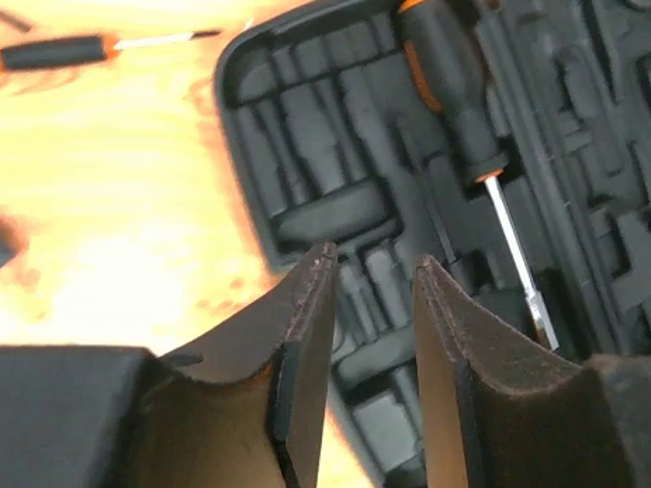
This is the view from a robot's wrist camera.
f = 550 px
If the picture were mirrored vertically, on which side of the big screwdriver at pixel (x=446, y=66) would the small orange screwdriver at pixel (x=78, y=49) show up, right or left?
Options: left | right
Answer:
left
If I exchange the positions of the big screwdriver at pixel (x=446, y=66) and the small orange screwdriver at pixel (x=78, y=49), which way does the big screwdriver at pixel (x=446, y=66) travel in this photo, left or right?
Options: right | left
Answer:
left
